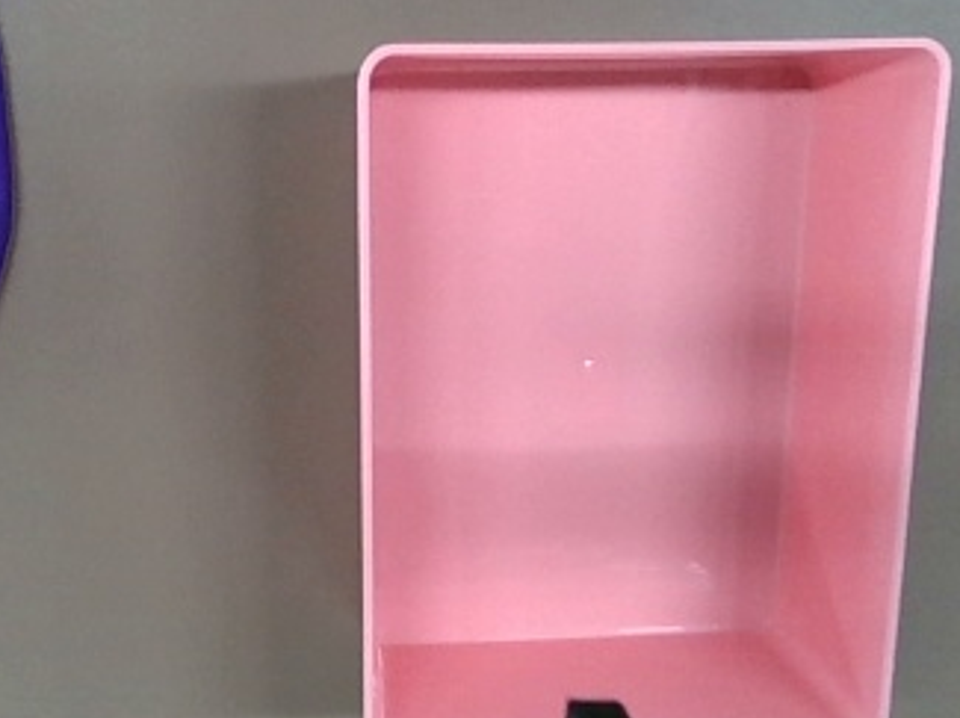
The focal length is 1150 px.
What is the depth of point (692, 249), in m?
0.57
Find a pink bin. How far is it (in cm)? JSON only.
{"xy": [645, 258], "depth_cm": 56.9}
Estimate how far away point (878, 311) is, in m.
0.50
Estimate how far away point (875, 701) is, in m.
0.52
